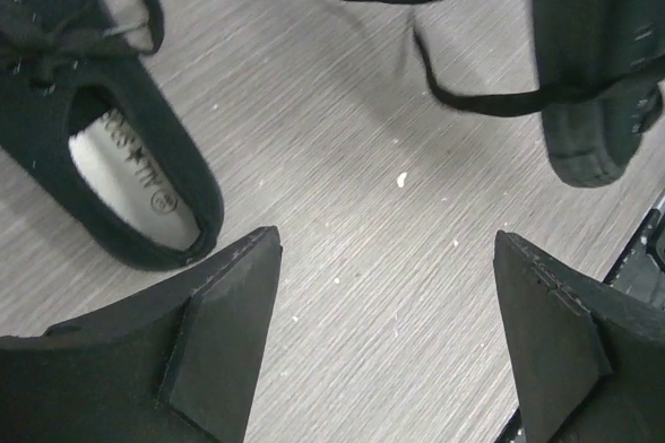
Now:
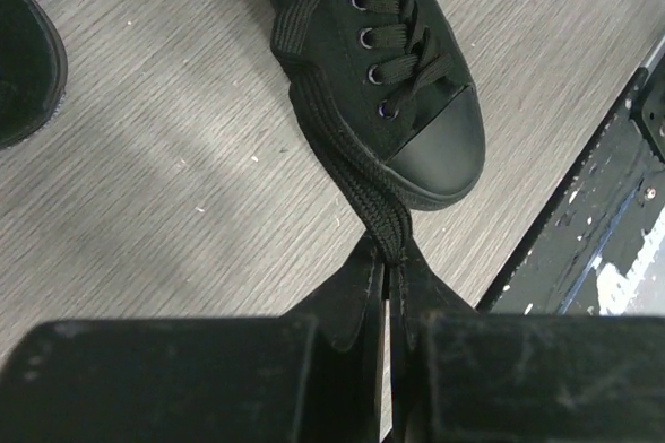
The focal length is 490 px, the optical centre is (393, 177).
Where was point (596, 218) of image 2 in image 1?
hidden
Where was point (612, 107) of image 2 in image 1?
[629, 243]
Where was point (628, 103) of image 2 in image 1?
[643, 239]
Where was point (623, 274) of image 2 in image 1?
hidden
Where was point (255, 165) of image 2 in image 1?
[335, 286]
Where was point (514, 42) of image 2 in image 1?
[538, 191]
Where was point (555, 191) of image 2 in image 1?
hidden
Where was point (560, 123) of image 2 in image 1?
[582, 257]
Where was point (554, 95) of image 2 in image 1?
[575, 233]
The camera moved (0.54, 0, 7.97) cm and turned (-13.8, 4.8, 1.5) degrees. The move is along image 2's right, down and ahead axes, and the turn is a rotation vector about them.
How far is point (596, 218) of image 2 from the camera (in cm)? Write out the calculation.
In image 1: hidden, so can't triangulate
Depth by eye ≈ 38.2 cm
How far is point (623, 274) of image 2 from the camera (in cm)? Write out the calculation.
In image 1: hidden, so can't triangulate
Depth by eye ≈ 40.4 cm
